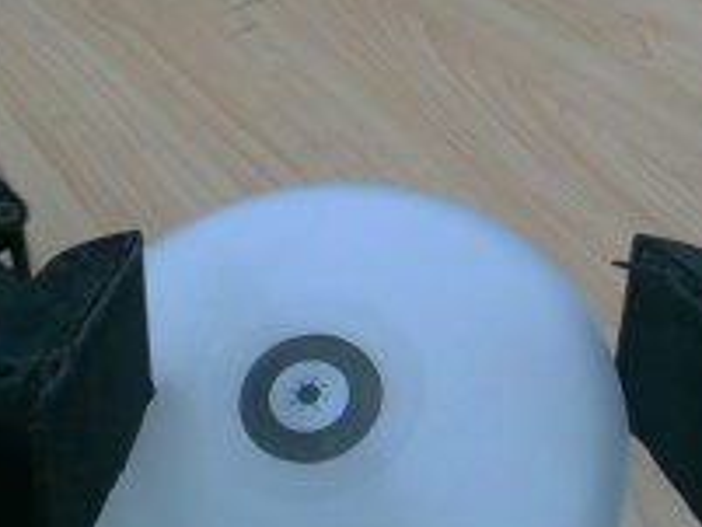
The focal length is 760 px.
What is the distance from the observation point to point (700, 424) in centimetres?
8.5

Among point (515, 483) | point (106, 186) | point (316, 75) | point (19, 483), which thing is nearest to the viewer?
point (19, 483)

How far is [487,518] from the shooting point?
3.39 inches

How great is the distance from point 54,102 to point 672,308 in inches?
12.91

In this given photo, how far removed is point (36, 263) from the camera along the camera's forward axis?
28.7 centimetres

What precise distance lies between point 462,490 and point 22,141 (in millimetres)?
306

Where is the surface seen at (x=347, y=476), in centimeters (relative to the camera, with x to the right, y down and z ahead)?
(-0.1, 2.5, 9.0)

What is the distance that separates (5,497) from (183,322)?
4.4 centimetres

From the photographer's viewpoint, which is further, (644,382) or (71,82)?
(71,82)

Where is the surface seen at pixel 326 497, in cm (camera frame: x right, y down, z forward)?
(-0.3, 2.7, 8.9)

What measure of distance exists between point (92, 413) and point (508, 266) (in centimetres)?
5.9

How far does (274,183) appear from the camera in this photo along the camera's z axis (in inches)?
11.82

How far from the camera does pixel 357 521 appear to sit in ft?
0.286

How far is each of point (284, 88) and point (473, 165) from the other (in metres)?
0.098

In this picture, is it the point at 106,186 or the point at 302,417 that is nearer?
the point at 302,417

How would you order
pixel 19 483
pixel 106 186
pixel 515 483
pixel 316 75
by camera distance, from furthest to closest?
pixel 316 75, pixel 106 186, pixel 515 483, pixel 19 483

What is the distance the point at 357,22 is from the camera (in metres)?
0.364

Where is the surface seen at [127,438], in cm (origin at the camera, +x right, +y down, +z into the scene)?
(-2.6, 2.1, 8.9)

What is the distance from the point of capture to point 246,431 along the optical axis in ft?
0.309

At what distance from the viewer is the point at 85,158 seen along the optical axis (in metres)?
0.324

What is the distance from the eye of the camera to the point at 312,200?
0.395 ft

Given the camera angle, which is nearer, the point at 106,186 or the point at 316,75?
the point at 106,186

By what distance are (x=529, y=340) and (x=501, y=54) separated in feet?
0.860
